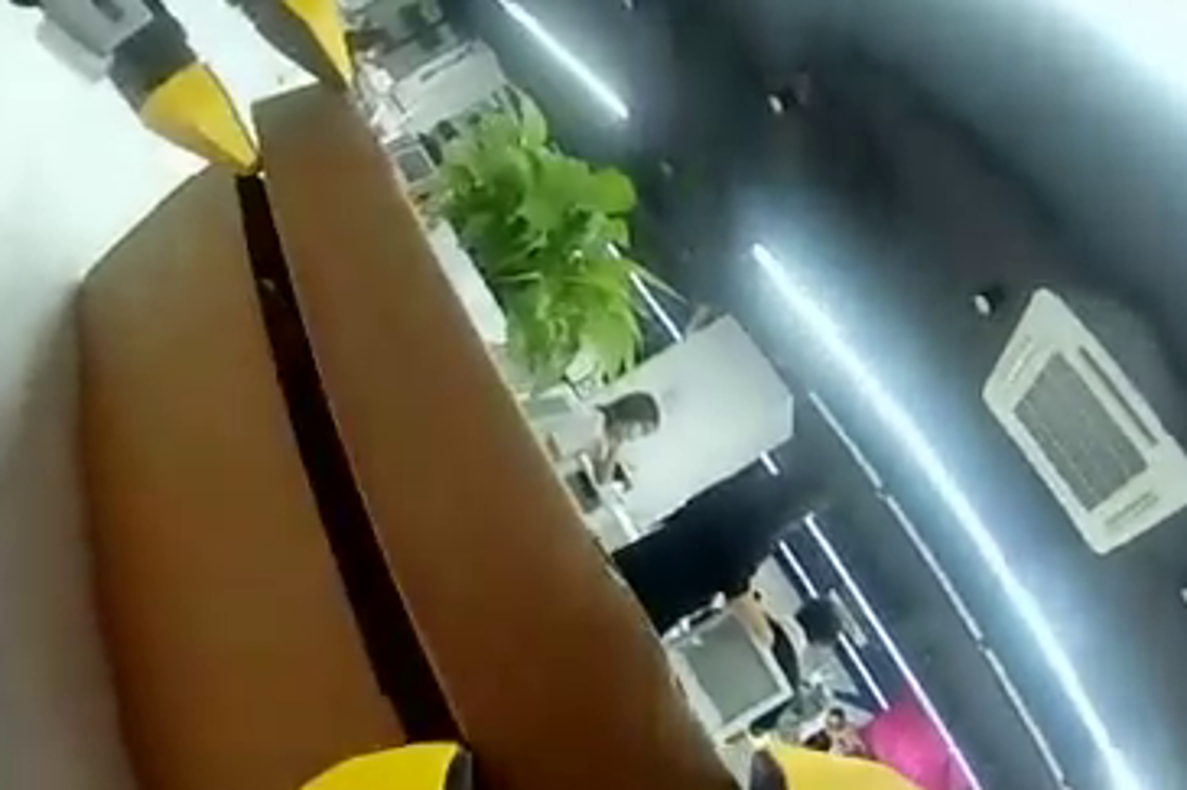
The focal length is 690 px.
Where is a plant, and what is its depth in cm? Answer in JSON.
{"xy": [531, 209], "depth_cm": 72.3}
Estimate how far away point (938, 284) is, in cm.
283.1
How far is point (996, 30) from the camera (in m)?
1.65
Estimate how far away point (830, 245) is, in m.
3.51
